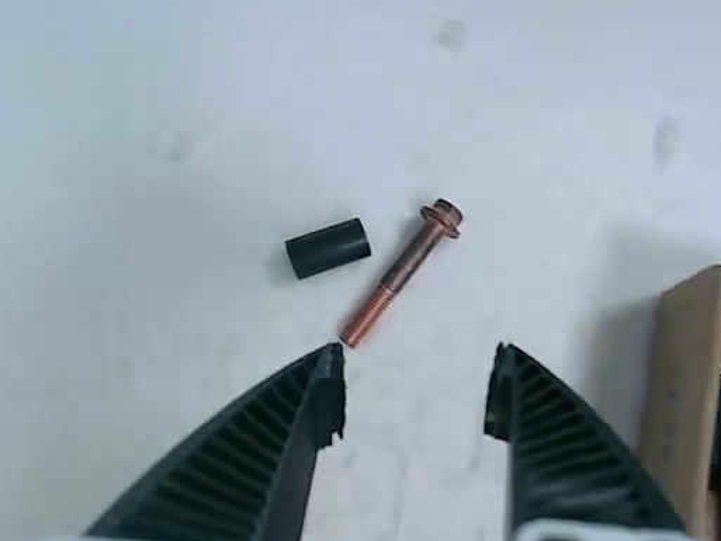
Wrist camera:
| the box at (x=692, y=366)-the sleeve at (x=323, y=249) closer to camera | The box. |
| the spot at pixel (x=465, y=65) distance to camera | 30 cm. |
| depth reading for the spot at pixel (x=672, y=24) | 29 cm. |
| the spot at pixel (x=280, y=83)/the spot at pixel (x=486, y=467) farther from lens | The spot at pixel (x=280, y=83). |
